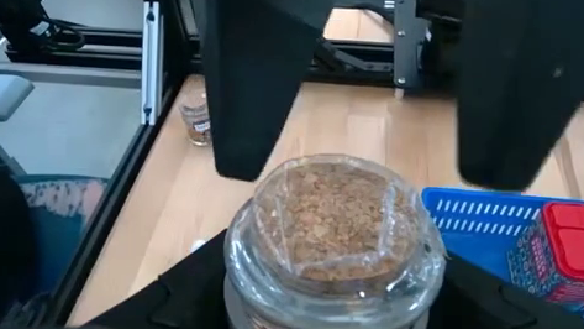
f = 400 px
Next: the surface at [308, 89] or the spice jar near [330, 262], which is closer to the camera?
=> Comparing the surface at [308, 89] and the spice jar near [330, 262], the smaller distance from the camera belongs to the spice jar near [330, 262].
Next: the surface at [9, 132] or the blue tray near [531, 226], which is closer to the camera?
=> Comparing the surface at [9, 132] and the blue tray near [531, 226], the smaller distance from the camera belongs to the blue tray near [531, 226].
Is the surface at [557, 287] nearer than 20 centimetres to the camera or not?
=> no
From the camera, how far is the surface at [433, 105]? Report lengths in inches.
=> The surface at [433, 105] is at a depth of 20.5 inches.
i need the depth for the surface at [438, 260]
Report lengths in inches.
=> Looking through the camera, the surface at [438, 260] is about 2.6 inches away.
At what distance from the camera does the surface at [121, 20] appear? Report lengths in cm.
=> From the viewpoint of this photo, the surface at [121, 20] is 218.8 centimetres away.
